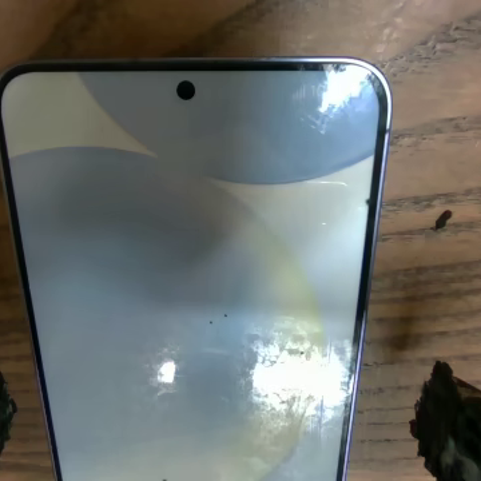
### Check the distance from my fingertips to the phone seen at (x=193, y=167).
Distance is 49mm.

